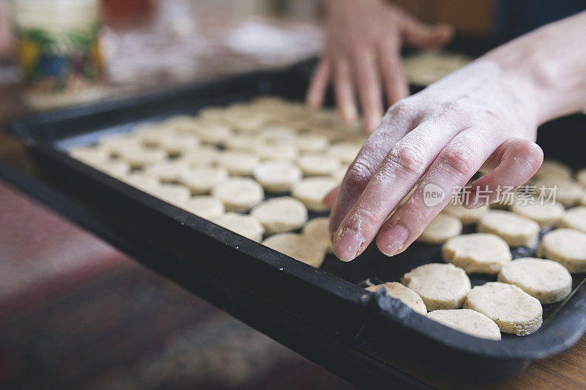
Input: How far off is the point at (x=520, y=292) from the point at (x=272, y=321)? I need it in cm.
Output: ~13.5 centimetres.
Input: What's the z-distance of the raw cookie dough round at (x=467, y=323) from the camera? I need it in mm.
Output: ~340 millimetres.
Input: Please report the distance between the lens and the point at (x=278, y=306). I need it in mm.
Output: ~347 millimetres.
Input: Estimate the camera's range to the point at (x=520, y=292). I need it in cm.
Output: ~36.1 centimetres.
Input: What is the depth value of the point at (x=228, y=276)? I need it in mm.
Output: ~369 millimetres.
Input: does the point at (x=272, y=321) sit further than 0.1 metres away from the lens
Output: Yes.
